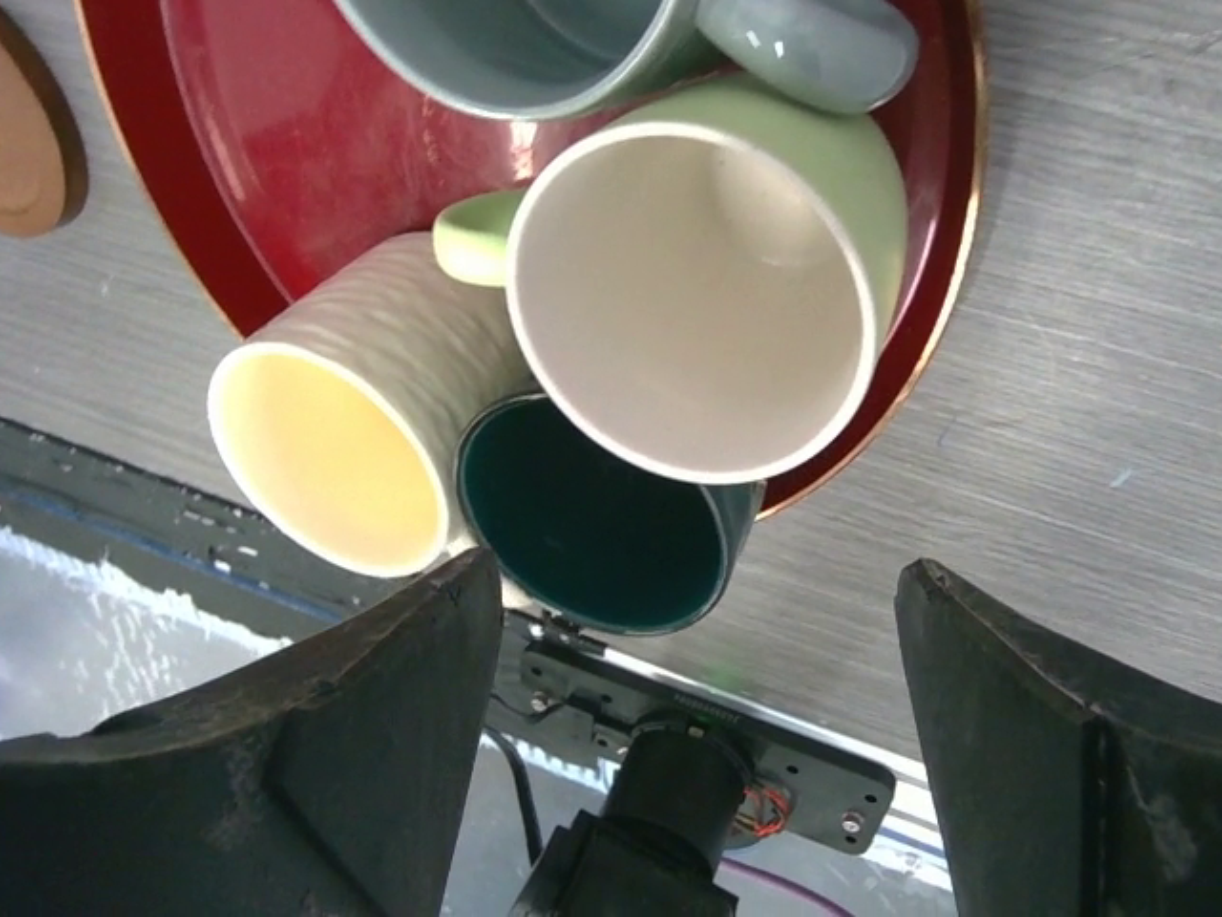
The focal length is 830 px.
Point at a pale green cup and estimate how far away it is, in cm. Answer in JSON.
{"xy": [692, 253], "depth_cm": 23.5}
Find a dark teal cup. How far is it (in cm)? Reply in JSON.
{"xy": [613, 539], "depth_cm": 29.3}
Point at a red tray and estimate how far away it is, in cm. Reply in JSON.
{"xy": [298, 157], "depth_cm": 30.6}
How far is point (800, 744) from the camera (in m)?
0.405
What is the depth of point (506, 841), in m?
0.573
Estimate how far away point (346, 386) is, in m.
0.308
